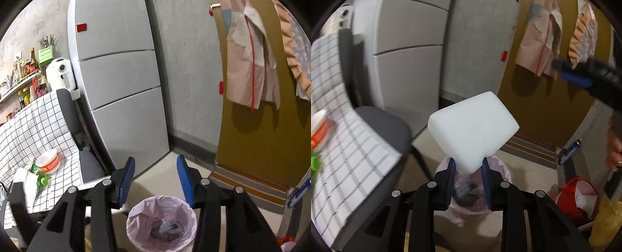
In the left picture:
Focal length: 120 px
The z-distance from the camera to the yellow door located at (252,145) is 501mm.
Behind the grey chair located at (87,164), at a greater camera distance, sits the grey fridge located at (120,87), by 205mm.
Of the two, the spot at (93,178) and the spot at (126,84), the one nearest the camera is the spot at (93,178).
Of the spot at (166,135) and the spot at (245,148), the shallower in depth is the spot at (245,148).
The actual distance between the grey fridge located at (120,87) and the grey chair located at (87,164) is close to 424mm.
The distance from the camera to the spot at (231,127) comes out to 555mm.
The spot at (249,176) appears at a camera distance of 610mm.
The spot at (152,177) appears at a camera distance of 852mm.
